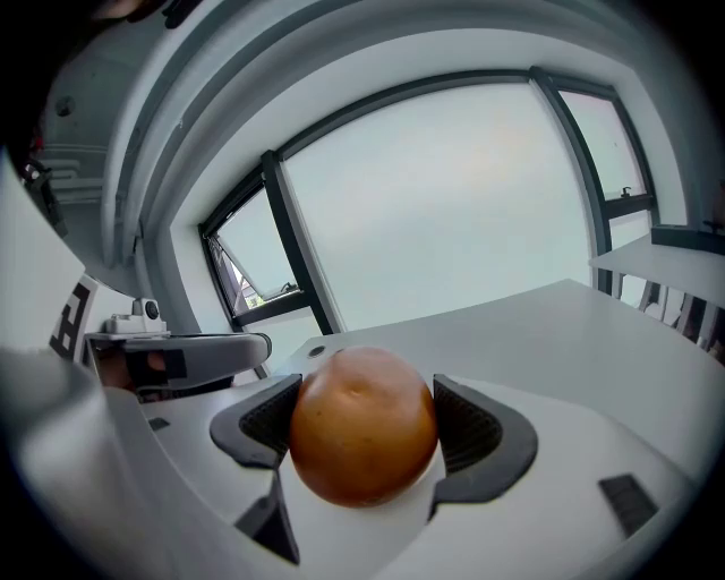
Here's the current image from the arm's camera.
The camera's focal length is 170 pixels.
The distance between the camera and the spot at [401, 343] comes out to 15.4 inches.
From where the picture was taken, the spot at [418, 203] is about 27.8 inches away.
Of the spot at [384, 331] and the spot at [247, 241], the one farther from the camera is the spot at [247, 241].
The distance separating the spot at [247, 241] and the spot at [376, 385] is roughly 56.2 inches.
